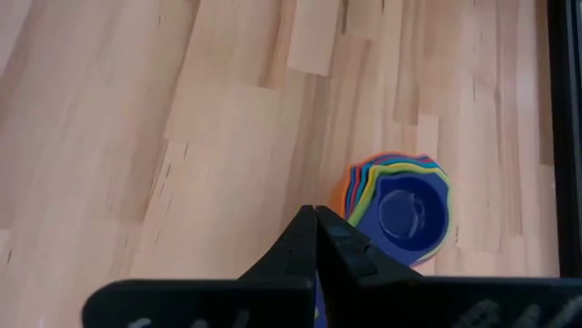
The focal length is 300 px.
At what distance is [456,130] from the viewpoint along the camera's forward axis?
0.297 metres

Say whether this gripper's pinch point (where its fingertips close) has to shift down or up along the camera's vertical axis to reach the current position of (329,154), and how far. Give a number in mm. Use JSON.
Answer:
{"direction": "up", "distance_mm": 29}

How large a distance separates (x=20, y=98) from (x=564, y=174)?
51.1 centimetres

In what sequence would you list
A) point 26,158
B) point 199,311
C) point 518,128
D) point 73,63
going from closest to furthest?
point 199,311 → point 26,158 → point 73,63 → point 518,128

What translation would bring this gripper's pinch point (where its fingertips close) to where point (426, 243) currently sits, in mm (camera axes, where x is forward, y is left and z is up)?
(87, -82, -33)

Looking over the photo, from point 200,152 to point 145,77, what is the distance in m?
0.084

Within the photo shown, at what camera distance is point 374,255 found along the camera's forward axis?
0.068m

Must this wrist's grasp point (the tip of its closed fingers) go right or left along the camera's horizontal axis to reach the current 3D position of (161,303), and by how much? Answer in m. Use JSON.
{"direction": "left", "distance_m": 0.026}

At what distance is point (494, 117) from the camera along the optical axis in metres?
0.307

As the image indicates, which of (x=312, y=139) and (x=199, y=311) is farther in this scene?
(x=312, y=139)

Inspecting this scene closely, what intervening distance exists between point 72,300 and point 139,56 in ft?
0.673

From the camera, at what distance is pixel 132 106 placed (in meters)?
0.254

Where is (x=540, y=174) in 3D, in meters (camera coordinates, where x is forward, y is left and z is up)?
(0.301, -0.260, -0.009)

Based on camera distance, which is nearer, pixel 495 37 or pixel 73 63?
pixel 73 63

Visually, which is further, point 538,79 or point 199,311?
point 538,79

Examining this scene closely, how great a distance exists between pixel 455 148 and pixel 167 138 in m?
0.273

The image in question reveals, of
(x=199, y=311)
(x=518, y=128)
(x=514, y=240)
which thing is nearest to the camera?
(x=199, y=311)

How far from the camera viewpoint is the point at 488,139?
30.0 centimetres

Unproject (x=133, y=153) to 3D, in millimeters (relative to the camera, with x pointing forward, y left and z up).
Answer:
(246, 131, 10)

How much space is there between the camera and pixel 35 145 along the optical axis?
0.774ft

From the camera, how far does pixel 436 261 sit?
0.266 m

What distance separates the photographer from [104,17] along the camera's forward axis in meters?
0.265

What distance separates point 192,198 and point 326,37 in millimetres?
201

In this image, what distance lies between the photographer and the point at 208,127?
0.853 ft

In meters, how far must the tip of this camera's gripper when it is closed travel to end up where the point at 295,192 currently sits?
0.151

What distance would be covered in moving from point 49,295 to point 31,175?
0.094 meters

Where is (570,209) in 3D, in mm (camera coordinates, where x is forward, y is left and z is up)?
(287, -277, -42)
